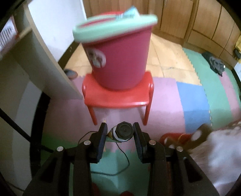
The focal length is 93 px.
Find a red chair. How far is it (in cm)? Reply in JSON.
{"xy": [119, 96], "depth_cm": 32.6}
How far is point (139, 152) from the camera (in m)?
0.074
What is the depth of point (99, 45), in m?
0.158
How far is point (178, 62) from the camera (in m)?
0.790
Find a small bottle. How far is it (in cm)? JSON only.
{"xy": [122, 133], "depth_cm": 9.4}
